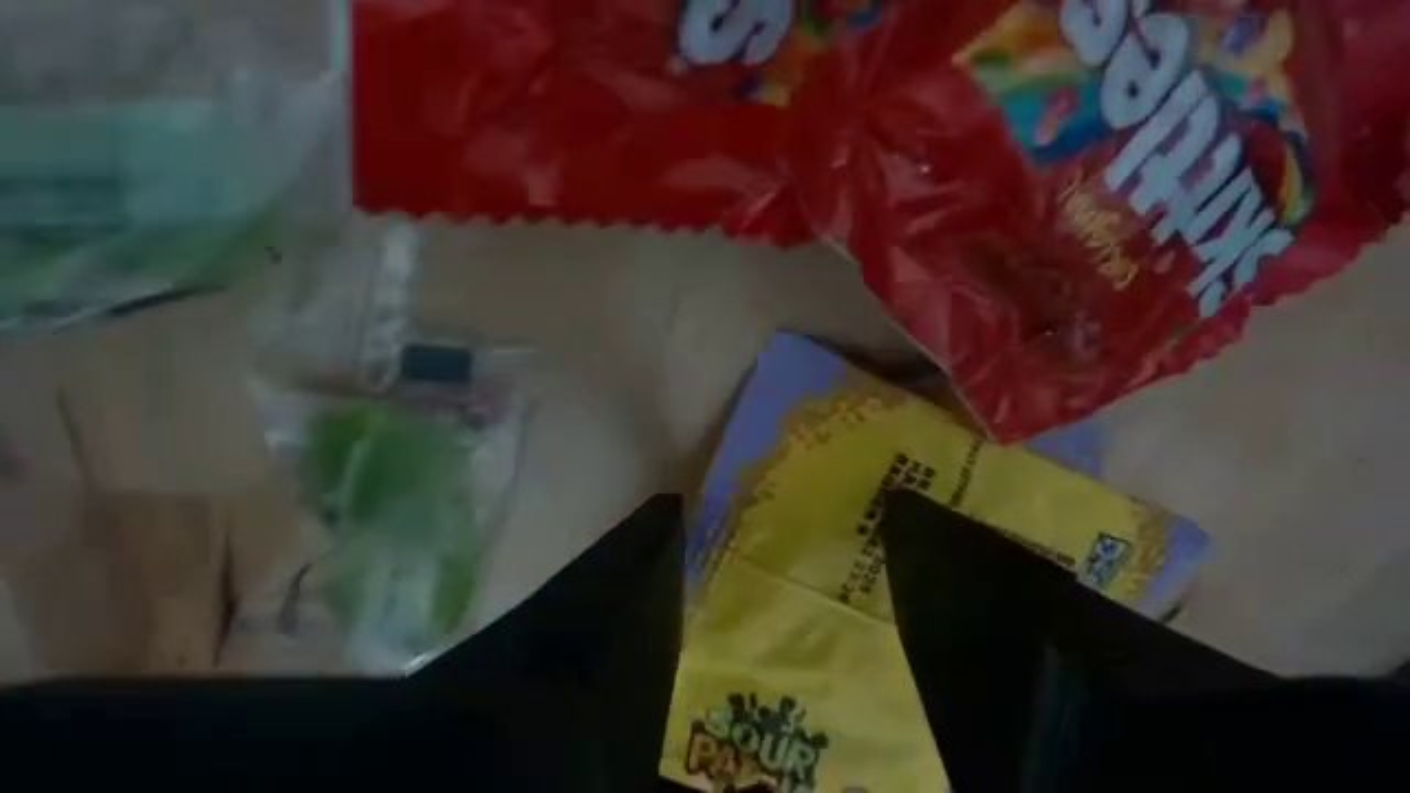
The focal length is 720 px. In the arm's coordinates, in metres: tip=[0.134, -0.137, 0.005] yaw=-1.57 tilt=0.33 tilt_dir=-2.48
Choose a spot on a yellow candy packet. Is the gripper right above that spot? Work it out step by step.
Yellow candy packet: at (796, 705)
Going straight down, the gripper lands at: (776, 528)
Gap right in the picture ≈ 0.001 m
Gap up in the picture ≈ -0.028 m
Picture right, in the arm's axes = (cos(yaw), sin(yaw)) = (cos(-1.57), sin(-1.57)) = (0.001, -1.000)
Picture up, in the arm's axes = (-sin(yaw), cos(yaw)) = (1.000, 0.001)
Move = gap right · picture right + gap up · picture up = 0.001 · (0.001, -1.000) + (-0.028) · (1.000, 0.001) = (-0.028, -0.001) m
Goal = tip + move = (0.134, -0.137) + (-0.028, -0.001) = (0.106, -0.138) m
Distance to move = √((-0.028)² + (-0.001)²) = 0.028 m
Lined up (within 0.02 m)? 0.028 ≥ 0.02, so no
